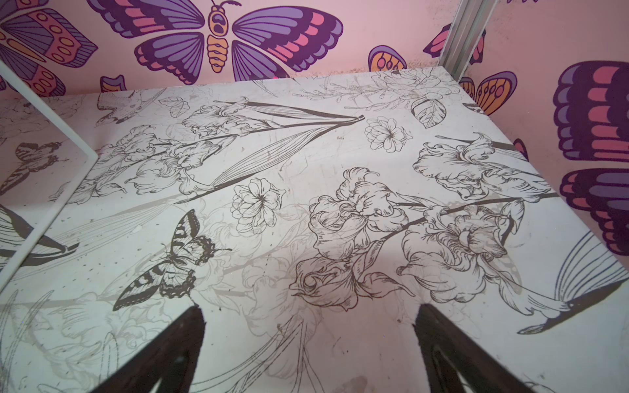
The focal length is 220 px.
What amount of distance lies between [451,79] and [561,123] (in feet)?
0.489

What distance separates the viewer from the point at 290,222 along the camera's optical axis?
8.27 inches

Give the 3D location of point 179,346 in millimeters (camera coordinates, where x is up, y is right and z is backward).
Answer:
(-52, -47, -80)

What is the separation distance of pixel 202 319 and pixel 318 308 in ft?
0.301

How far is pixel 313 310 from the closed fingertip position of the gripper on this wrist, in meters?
0.076

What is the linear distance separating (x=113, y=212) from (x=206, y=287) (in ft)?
0.451

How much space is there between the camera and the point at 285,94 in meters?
0.347

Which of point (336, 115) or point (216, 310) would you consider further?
point (336, 115)

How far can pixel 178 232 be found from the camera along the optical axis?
20.7cm

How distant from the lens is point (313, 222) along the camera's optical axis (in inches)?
8.23

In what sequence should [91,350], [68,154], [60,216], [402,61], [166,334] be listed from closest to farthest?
[166,334], [91,350], [60,216], [68,154], [402,61]

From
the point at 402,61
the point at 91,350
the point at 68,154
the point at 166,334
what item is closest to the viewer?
the point at 166,334

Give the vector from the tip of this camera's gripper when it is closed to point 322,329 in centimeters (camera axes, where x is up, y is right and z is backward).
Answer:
(-4.0, 0.9, -6.2)

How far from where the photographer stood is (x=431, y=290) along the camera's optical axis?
169 millimetres

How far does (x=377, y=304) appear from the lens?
0.165 m

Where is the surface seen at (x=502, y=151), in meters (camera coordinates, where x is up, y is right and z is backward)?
(0.044, 0.222, -0.253)

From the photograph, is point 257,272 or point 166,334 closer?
point 166,334

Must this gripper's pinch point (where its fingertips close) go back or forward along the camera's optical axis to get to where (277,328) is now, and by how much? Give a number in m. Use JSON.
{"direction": "forward", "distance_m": 0.064}

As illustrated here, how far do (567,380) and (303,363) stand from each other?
0.163 metres

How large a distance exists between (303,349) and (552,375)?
15.6 cm

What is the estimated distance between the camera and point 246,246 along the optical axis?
19.7 cm

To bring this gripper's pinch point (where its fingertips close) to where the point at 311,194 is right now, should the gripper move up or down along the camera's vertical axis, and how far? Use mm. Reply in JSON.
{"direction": "up", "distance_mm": 50}

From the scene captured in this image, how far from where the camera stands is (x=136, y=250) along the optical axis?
0.199 m

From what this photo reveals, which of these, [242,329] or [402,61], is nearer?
[242,329]

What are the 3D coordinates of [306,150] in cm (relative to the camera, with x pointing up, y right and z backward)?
(4.8, -0.3, -26.7)

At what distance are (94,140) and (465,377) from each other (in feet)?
1.392

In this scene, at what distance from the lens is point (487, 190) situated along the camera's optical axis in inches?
8.76
